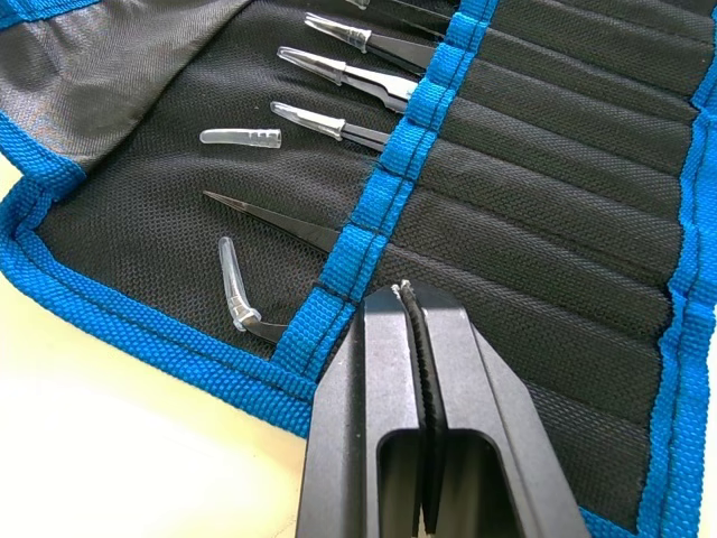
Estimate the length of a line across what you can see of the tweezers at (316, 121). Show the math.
Real size ≈ 3.7 cm
Opposite edges: (270, 106), (384, 144)
Size in the image = sqrt((384 - 270)^2 + (144 - 106)^2) = 120 px
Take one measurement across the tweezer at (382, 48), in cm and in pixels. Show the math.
Real size ≈ 3.7 cm
Opposite edges: (322, 32), (430, 62)
Size in the image = sqrt((430 - 322)^2 + (62 - 32)^2) = 112 px
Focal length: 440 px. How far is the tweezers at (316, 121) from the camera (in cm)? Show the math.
Distance from the camera = focal length * real size / size in the image = 440 * 3.7 / 120 = 13.6 cm
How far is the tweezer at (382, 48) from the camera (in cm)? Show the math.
Distance from the camera = focal length * real size / size in the image = 440 * 3.7 / 112 = 14.5 cm
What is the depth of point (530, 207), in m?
0.115
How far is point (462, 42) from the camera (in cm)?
14.0
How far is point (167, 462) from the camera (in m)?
0.096
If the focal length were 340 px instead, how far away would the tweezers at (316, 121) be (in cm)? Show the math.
Distance from the camera = focal length * real size / size in the image = 340 * 3.7 / 120 = 10.5 cm
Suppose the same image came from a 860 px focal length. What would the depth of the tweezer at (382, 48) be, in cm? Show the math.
Distance from the camera = focal length * real size / size in the image = 860 * 3.7 / 112 = 28.4 cm
